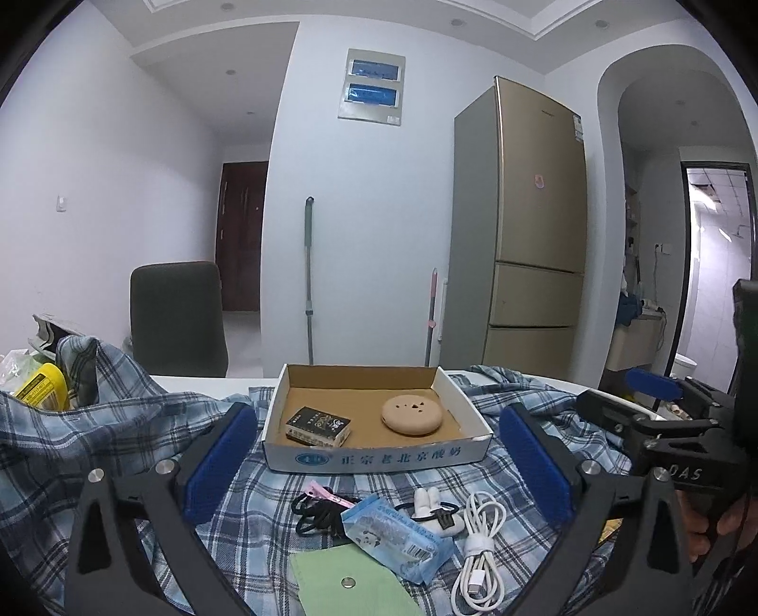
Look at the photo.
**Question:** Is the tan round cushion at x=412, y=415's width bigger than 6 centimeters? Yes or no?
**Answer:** yes

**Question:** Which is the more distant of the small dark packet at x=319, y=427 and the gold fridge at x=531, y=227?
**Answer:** Probably the gold fridge.

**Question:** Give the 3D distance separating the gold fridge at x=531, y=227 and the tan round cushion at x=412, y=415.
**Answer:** Looks like 97.9 centimeters.

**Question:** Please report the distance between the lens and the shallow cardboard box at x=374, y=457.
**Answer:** 26.2 centimeters, roughly.

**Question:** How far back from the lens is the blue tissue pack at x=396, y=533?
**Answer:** About 16.0 centimeters from the camera.

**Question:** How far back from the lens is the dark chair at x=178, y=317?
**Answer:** Roughly 85.2 centimeters.

